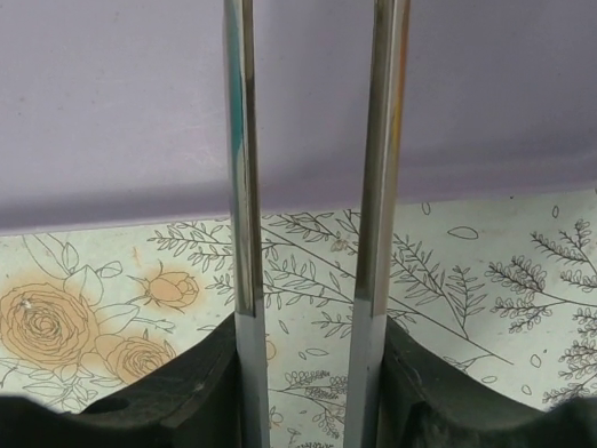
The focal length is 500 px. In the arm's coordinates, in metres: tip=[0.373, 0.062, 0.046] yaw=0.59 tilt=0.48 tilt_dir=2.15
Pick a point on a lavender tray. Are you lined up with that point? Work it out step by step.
Lavender tray: pixel (24, 87)
Spot straight below the gripper: (311, 258)
Offset right in the image: about -0.092 m
Offset up in the image: about 0.064 m
Image right, in the arm's axes = (cos(yaw), sin(yaw)) = (cos(0.59), sin(0.59)) = (0.831, 0.556)
Image up, in the arm's axes = (-sin(yaw), cos(yaw)) = (-0.556, 0.831)
Move = offset right * image right + offset up * image up = -0.092 * (0.831, 0.556) + 0.064 * (-0.556, 0.831) = (-0.112, 0.002) m
Goal = tip + move = (0.373, 0.062) + (-0.112, 0.002) = (0.261, 0.064) m
Distance to move = sqrt((-0.112)^2 + 0.002^2) = 0.112 m
Lined up (within 0.02 m)? 0.112 >= 0.02, so no
